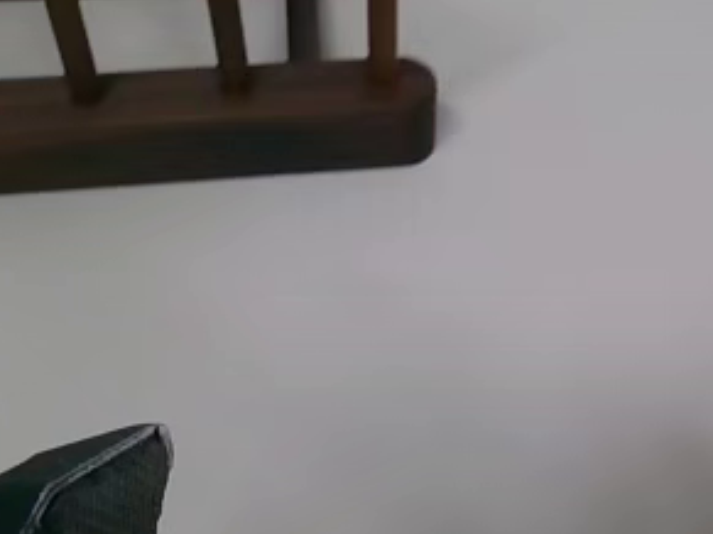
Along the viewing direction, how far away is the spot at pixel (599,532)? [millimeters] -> approx. 175 millimeters
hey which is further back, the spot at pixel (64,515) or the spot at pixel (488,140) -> the spot at pixel (488,140)
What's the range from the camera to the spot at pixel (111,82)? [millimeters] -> approx. 264 millimeters
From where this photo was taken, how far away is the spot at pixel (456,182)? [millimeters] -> approx. 249 millimeters
